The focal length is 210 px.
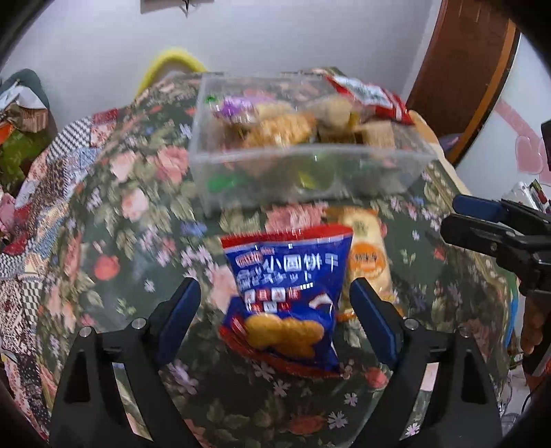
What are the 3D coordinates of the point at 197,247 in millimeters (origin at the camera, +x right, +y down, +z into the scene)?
(-69, 22, 175)

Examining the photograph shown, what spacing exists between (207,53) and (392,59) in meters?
1.534

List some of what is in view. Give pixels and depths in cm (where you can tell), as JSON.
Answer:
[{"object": "patchwork quilt", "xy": [41, 214]}, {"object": "red packet", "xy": [368, 98], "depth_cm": 18.6}, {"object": "blue biscuit bag", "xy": [286, 297], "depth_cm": 11.4}, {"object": "yellow-orange cracker pack", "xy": [368, 255], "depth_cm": 14.6}, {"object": "clear plastic box", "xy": [310, 172]}]

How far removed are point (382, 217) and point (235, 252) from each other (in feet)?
0.495

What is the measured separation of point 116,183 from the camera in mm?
188

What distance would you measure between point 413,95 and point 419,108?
0.509ft

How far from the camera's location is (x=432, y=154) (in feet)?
0.595

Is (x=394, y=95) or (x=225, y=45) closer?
(x=394, y=95)

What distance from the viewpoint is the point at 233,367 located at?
0.122 metres

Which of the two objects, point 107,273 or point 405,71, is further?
point 405,71

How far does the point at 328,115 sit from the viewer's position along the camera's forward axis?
0.586 ft

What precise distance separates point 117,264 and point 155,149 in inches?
5.66

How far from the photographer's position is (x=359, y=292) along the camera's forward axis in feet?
0.312

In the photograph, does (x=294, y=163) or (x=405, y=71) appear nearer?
(x=294, y=163)

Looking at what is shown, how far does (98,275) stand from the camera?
0.137 m

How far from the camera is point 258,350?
11.0 centimetres

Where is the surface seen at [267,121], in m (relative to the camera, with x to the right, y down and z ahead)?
(-0.007, -0.081, 0.157)

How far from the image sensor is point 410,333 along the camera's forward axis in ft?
0.200
